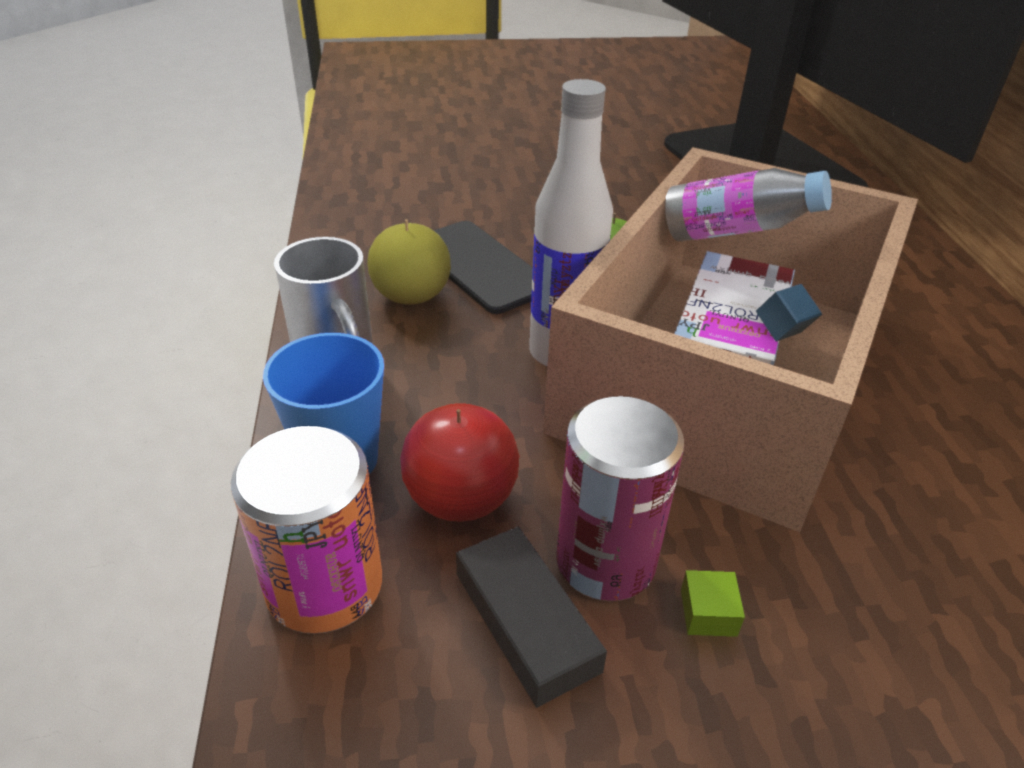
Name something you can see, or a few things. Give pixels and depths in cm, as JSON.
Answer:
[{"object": "bottle", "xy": [744, 203], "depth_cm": 63.0}, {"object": "block", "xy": [712, 603], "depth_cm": 48.4}]

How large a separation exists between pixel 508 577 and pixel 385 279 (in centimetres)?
32.7

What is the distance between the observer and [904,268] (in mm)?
819

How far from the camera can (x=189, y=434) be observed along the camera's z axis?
61.65 inches

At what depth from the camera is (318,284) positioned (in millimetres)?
578

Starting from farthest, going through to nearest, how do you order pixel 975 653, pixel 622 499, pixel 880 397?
pixel 880 397
pixel 975 653
pixel 622 499

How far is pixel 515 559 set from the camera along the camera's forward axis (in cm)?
49.9

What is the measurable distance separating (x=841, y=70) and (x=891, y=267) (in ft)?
1.126

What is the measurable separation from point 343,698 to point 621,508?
0.631 feet

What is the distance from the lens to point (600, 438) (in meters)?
0.446

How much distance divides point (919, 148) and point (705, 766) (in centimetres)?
77.4

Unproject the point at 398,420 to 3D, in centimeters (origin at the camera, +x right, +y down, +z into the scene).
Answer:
(-9.0, 2.9, 63.1)

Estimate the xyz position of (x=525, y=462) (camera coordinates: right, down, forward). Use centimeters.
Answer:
(1.0, 5.9, 59.9)

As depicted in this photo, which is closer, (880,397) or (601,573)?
(601,573)

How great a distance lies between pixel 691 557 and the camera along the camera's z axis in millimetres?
535

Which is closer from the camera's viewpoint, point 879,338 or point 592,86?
point 592,86

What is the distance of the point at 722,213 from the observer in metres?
0.642

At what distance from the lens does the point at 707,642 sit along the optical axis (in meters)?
0.487
